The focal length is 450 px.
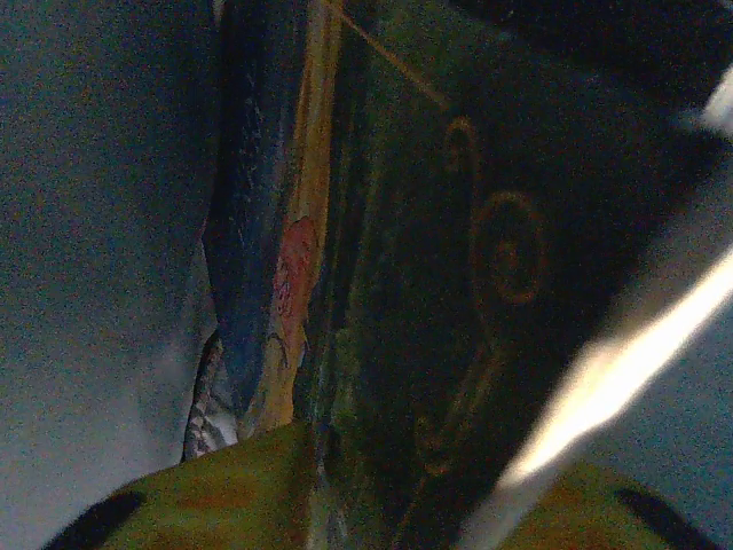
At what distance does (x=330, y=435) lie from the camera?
9.6cm

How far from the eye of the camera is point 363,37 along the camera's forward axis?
0.276ft

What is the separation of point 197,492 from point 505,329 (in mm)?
50

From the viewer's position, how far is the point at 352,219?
9.3cm

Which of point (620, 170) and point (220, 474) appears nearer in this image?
point (620, 170)

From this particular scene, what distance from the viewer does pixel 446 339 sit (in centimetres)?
6.6

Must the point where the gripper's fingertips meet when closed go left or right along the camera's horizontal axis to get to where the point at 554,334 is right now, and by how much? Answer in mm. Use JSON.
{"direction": "right", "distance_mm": 19}

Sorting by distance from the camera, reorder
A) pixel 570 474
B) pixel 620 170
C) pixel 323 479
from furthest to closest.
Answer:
pixel 323 479 > pixel 570 474 > pixel 620 170

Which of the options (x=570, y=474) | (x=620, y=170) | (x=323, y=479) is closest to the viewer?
(x=620, y=170)

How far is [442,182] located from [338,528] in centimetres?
7.1

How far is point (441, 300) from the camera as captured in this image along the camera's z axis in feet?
0.217

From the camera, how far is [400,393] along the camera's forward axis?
76 mm

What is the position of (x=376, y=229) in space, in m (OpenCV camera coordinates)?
(0.001, -0.009, 0.083)

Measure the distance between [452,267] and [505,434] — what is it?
0.023 metres

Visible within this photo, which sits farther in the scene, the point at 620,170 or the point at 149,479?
the point at 149,479

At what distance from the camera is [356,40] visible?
3.42 inches

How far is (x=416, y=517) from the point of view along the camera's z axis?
0.071 meters

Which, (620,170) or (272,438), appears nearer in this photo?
(620,170)

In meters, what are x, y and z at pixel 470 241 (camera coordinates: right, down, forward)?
(0.014, -0.005, 0.060)

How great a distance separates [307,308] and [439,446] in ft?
0.184

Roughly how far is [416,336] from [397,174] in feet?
0.089

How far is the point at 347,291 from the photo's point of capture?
9.4 cm

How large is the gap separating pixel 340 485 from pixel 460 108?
7.3cm

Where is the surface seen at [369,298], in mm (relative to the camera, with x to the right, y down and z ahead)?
(0, 4, 86)

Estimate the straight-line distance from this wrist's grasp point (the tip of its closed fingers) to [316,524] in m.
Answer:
0.024

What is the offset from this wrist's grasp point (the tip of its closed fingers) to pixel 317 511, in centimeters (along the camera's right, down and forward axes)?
(-1.2, 1.6, 0.5)
